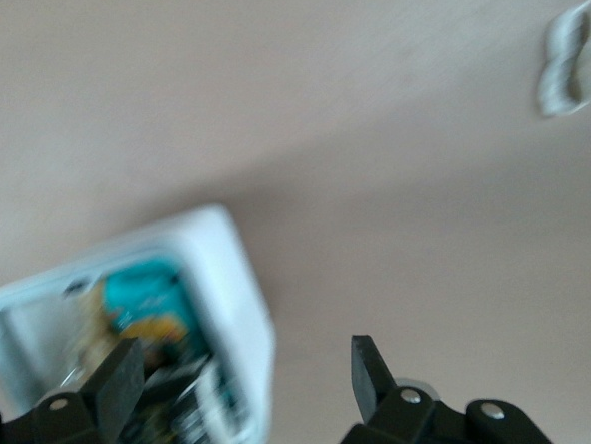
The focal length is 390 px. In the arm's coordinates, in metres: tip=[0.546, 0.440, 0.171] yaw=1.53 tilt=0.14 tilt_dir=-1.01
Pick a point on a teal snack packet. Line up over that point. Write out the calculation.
Teal snack packet: at (146, 303)
Going straight down, the gripper lands at: (281, 236)
Gap right in the picture ~ -0.072 m
Gap up in the picture ~ -0.012 m
Picture right, in the arm's axes = (cos(yaw), sin(yaw)) = (cos(1.53), sin(1.53)) = (0.041, 0.999)
Picture up, in the arm's axes = (-sin(yaw), cos(yaw)) = (-0.999, 0.041)
Move = gap right * picture right + gap up * picture up = -0.072 * (0.041, 0.999) + (-0.012) * (-0.999, 0.041) = (0.009, -0.072) m
New position = tip + move = (0.546, 0.440) + (0.009, -0.072) = (0.555, 0.368) m
Distance to move = sqrt(0.009**2 + (-0.072)**2) = 0.073 m
Lined up before moving (within 0.02 m)? 0.073 >= 0.02, so no
